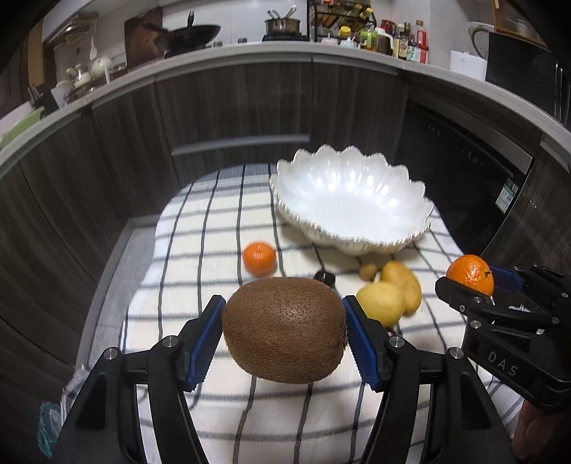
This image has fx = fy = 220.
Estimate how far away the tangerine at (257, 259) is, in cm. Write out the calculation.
Actual span ≈ 4.5 cm
Endpoints: (242, 259), (276, 259)
Span in pixels = 276 − 242 = 34 px
Depth = focal length × actual span / span in pixels = 220 × 4.5 / 34 = 29.1 cm
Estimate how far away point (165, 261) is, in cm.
32.2
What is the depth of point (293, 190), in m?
0.405
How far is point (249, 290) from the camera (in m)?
0.101
